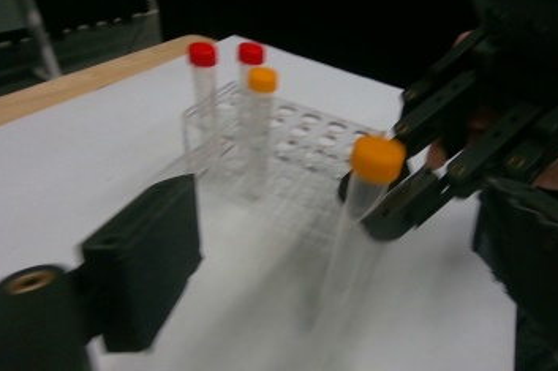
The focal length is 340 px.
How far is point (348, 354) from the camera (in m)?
0.22
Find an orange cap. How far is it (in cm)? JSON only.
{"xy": [378, 153], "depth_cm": 13.6}
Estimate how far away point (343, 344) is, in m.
0.22
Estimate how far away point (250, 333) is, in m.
0.22
